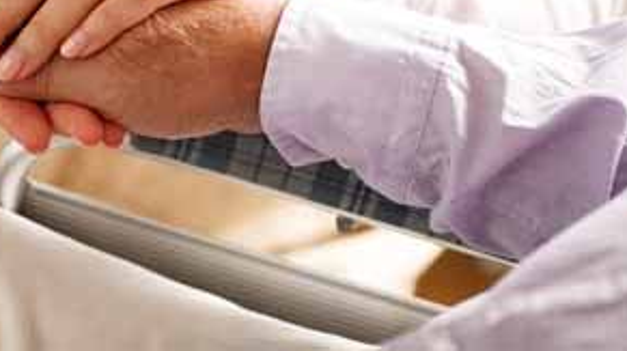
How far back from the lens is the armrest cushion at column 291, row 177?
About 82.0 centimeters.
